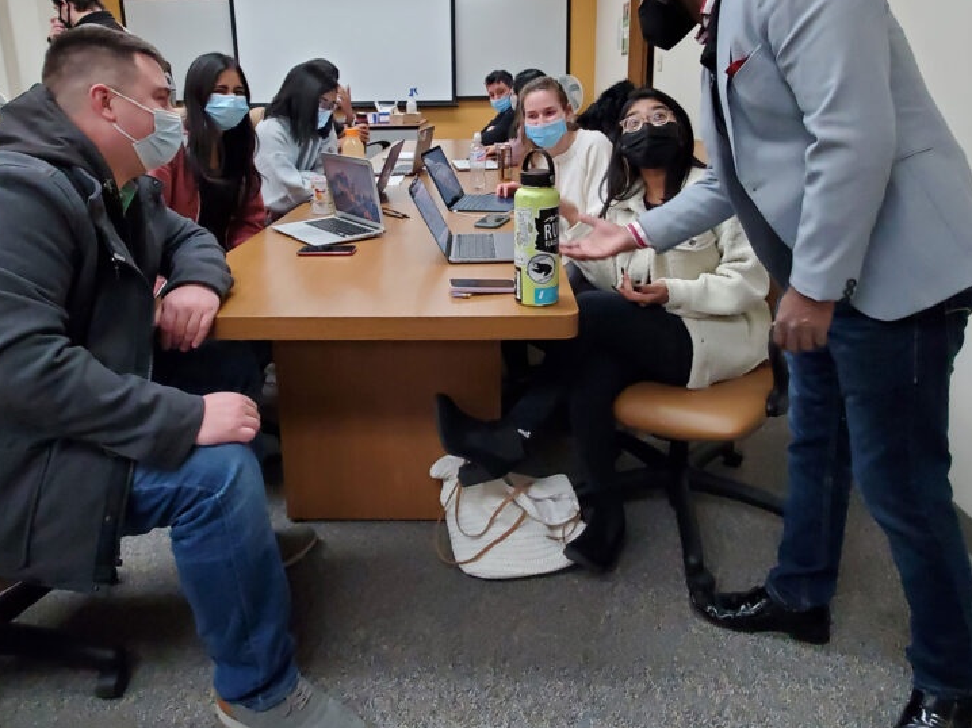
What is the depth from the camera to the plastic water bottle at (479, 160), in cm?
306.2
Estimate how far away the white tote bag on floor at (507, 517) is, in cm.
168.7
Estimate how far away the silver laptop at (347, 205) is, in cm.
207.6
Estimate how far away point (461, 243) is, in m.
1.73
